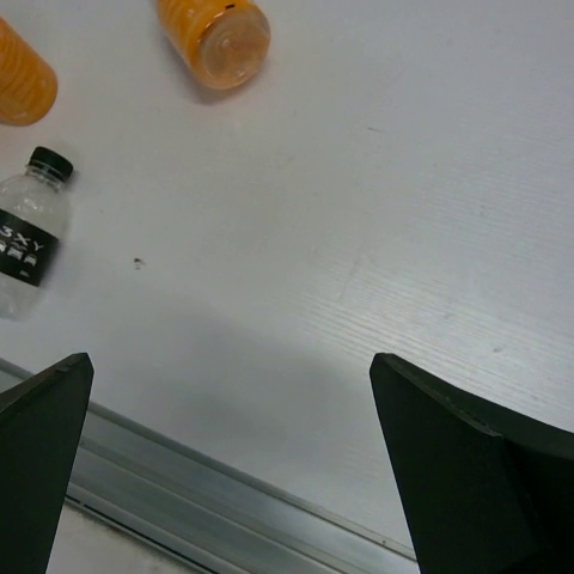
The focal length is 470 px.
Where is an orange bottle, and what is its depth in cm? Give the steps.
Location: (220, 38)
Opposite edges: (173, 44), (268, 44)
Size in the image = 268 - 173 = 95 px
True size ~ 6.8 cm
Distance from the camera = focal length * true size / size in the image = 470 * 6.8 / 95 = 33.6 cm
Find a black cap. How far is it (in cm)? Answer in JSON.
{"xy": [44, 160], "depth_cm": 35.9}
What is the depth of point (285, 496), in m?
0.333
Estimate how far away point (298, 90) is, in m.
0.365
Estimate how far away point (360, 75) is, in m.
0.358
